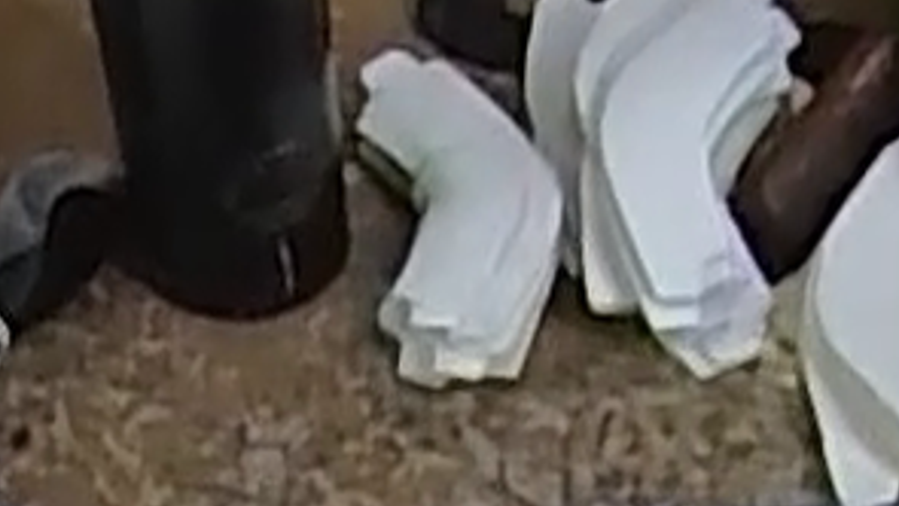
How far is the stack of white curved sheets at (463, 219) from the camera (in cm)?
66.5
